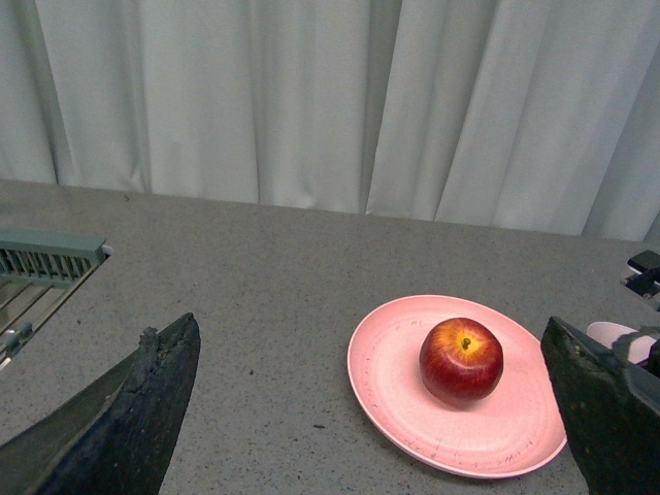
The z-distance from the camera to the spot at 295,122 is 27.0 inches.
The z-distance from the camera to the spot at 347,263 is 24.5 inches.
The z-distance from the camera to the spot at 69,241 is 24.8 inches.
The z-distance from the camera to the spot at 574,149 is 25.6 inches.
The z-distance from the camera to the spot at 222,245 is 25.4 inches.
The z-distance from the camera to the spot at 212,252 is 24.8 inches.
